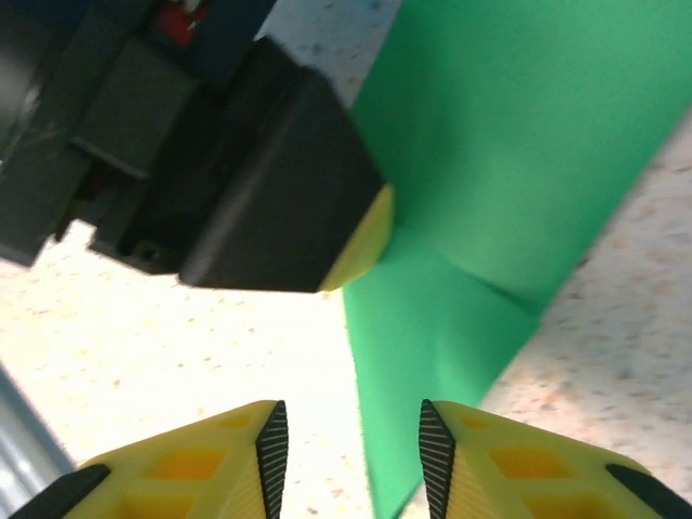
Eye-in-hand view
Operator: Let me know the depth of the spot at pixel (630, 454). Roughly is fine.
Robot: I'd say 5 in.
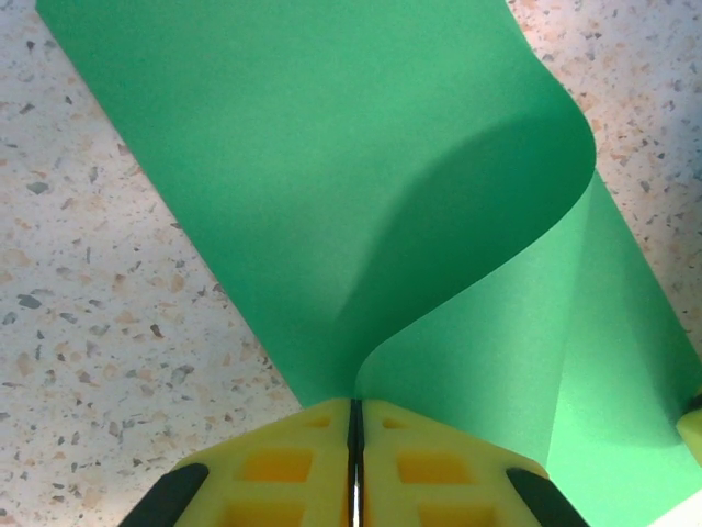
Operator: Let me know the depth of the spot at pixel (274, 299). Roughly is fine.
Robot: I'd say 4 in.
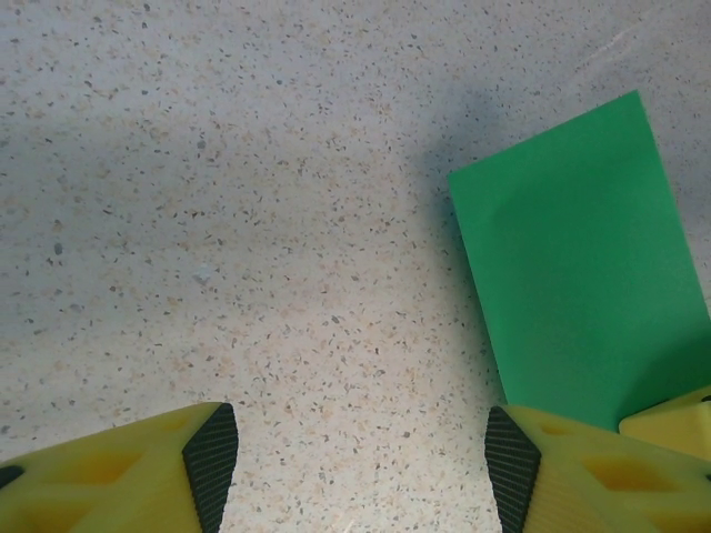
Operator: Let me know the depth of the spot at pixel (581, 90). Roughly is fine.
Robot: I'd say 14 in.
